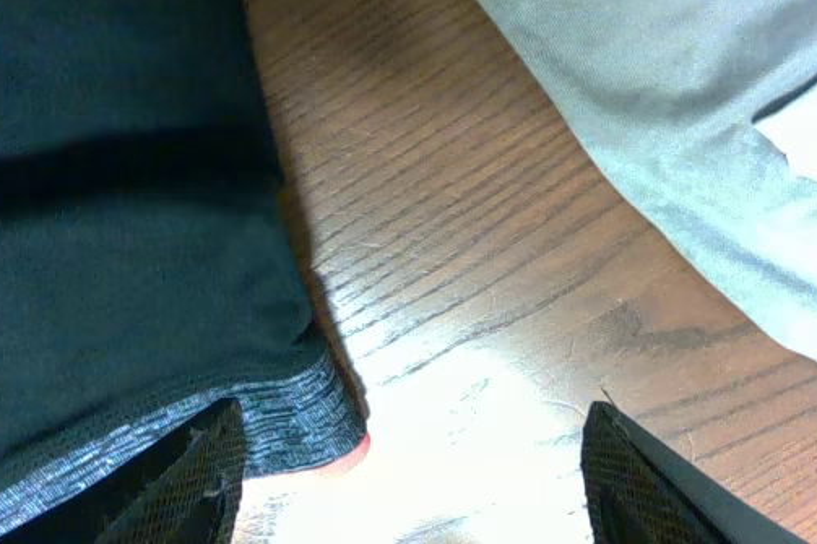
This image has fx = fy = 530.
The dark fabric at (103, 297) within 8 centimetres of the fingers' ends? Return a boolean.
False
